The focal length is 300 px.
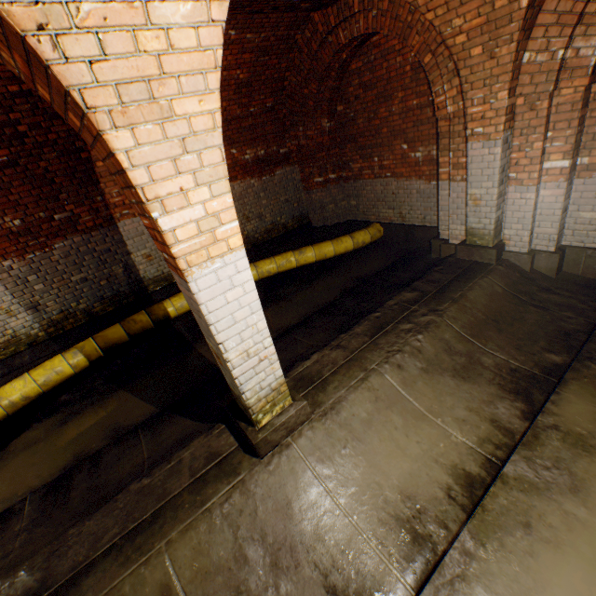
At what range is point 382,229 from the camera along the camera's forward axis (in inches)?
295

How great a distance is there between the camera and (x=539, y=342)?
3615mm

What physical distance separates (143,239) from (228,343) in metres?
5.02

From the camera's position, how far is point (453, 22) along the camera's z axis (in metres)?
3.63

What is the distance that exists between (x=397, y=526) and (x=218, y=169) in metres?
2.96

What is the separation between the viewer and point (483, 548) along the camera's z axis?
2238 millimetres

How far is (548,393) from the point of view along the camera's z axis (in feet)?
10.0

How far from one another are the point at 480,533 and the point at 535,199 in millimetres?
4282

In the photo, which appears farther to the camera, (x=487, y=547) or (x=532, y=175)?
(x=532, y=175)

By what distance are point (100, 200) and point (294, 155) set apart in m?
4.66

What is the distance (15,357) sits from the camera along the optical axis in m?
5.44

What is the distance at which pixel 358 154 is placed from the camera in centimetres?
714

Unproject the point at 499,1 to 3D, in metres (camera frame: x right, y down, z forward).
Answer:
(2.19, -3.22, 3.24)

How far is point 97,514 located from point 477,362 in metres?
4.16

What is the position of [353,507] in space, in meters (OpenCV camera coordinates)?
(0.47, 1.76, 2.51)

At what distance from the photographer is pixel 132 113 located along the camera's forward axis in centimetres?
151

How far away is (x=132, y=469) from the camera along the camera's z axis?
3266mm

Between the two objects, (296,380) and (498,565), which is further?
(296,380)

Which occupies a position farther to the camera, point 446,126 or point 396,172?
point 396,172

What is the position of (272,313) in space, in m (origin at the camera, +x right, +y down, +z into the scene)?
(-0.52, 0.31, 6.02)

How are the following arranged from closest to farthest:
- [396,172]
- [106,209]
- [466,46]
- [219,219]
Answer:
[219,219], [466,46], [106,209], [396,172]

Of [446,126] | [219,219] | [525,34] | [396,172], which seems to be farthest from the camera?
[396,172]

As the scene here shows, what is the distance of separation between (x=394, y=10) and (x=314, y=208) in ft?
14.0
